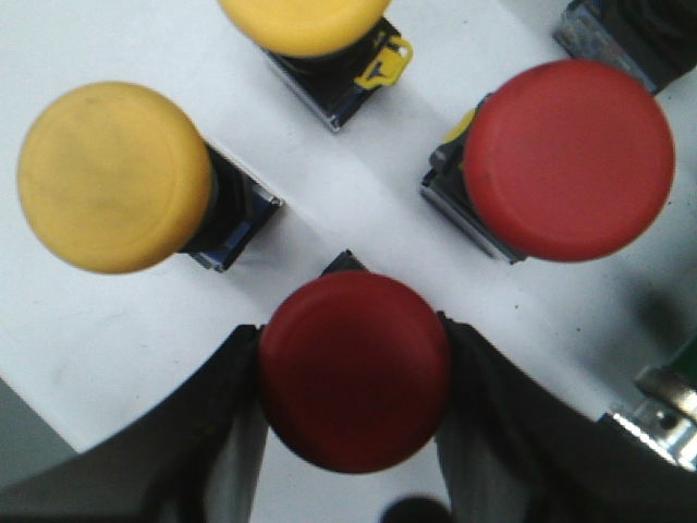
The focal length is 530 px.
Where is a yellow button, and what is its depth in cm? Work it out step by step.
Pixel: (114, 177)
Edge pixels: (19, 177), (210, 177)
Apparent span = 210 - 19 = 191 px
Real span ≈ 3.7 cm
Depth = focal length × real span / apparent span = 530 × 3.7 / 191 = 10.3 cm
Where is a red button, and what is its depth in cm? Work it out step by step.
Pixel: (354, 351)
Edge pixels: (355, 271), (355, 472)
Apparent span = 472 - 271 = 201 px
Real span ≈ 3.8 cm
Depth = focal length × real span / apparent span = 530 × 3.8 / 201 = 10.0 cm
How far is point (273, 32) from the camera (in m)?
0.104
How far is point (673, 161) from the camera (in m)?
0.100
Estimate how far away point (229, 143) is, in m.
0.179
